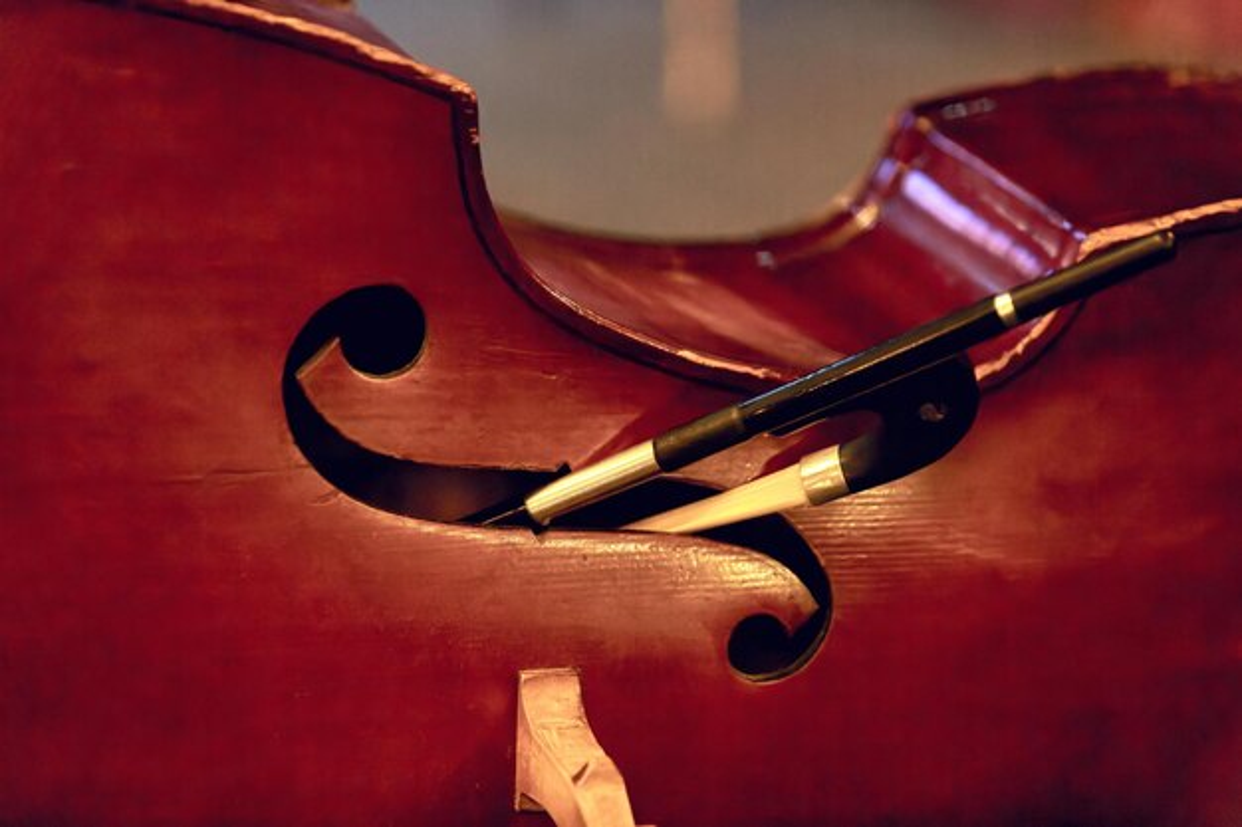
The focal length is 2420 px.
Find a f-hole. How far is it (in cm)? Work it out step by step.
Location: (465, 492)
Opposite edges: (286, 357), (826, 631)
Size in the image = √((826 − 286)² + (631 − 357)²) = 606 px
Physical size ≈ 19.5 cm
Depth = focal length × physical size / size in the image = 2420 × 19.5 / 606 = 77.9 cm
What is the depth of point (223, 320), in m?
0.716
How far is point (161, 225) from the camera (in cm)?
70.6
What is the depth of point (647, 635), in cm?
76.5
